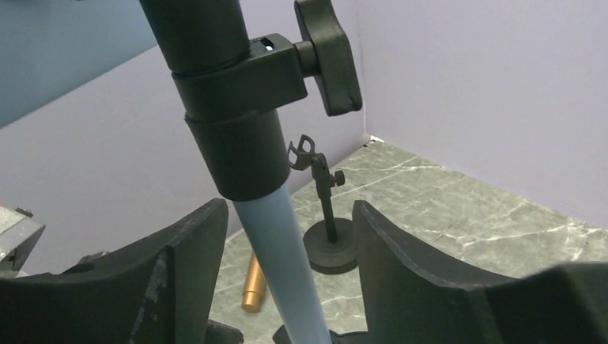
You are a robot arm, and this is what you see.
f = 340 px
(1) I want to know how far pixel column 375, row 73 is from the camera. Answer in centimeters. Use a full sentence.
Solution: From the viewpoint of this photo, pixel column 375, row 73 is 76.0 cm away.
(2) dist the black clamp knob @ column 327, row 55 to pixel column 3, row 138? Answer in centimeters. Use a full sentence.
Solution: The black clamp knob @ column 327, row 55 and pixel column 3, row 138 sit about 49.8 cm from each other.
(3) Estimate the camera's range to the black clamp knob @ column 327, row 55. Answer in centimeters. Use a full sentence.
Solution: The distance between the lens and the black clamp knob @ column 327, row 55 is 9.5 cm.
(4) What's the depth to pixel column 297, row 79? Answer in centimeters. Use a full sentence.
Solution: Measured from the camera, pixel column 297, row 79 is 9.5 cm away.
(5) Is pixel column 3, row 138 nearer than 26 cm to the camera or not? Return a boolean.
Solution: False
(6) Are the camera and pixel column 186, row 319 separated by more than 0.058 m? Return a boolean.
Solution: True
